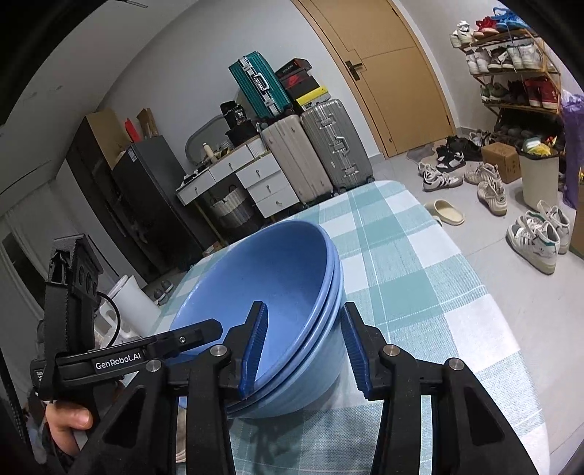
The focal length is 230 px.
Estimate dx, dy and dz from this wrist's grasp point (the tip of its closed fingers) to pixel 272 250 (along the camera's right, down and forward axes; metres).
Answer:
(-0.029, -0.037, 0.084)

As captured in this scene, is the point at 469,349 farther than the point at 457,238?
No

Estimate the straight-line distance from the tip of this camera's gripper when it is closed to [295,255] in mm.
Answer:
77

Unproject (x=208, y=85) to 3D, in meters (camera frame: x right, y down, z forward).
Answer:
(-1.043, -1.846, 1.813)

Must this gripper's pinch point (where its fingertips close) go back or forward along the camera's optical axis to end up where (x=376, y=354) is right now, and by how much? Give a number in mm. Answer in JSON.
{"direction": "back", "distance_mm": 54}

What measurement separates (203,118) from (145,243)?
1787mm

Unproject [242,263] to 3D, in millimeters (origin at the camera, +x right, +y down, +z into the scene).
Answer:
(-61, 13, 225)

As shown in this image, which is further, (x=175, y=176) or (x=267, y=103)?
(x=175, y=176)

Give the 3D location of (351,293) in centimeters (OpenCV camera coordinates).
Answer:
(6.9, 5.9, 30.4)

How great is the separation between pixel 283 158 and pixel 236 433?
1.915 meters

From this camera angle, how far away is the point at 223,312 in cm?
21.2

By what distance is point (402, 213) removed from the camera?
39.3 cm

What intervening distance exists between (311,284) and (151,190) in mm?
2501

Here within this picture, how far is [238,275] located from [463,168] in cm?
177.1

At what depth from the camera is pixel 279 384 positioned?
0.096 meters

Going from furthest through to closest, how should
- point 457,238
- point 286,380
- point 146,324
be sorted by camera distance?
point 457,238, point 146,324, point 286,380

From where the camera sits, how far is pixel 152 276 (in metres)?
2.790

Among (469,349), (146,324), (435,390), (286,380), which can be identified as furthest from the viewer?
(146,324)

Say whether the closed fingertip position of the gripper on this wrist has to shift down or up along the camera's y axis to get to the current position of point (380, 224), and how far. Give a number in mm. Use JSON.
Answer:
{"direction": "up", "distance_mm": 87}

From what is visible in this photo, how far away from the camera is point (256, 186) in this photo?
1.974 meters

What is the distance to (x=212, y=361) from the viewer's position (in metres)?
0.070

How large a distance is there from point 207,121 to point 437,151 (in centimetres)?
240.2

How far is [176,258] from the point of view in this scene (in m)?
2.470

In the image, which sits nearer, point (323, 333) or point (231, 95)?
point (323, 333)

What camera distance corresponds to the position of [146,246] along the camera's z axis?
2498mm

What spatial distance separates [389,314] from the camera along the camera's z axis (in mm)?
245

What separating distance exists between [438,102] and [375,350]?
9.589 ft
